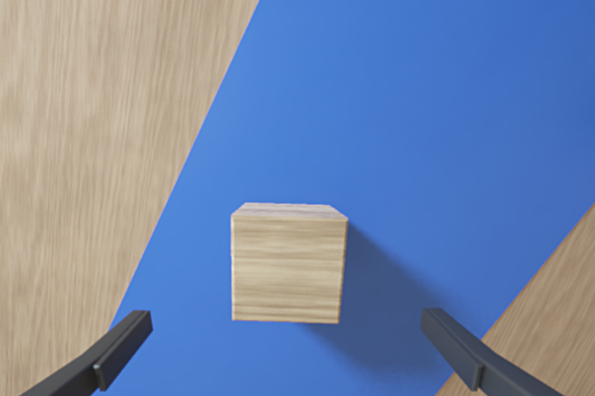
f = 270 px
Operator: Forward gap along the gripper's pointing direction between gripper tips and the block in inches? Round it.
Robot: 1 inch.
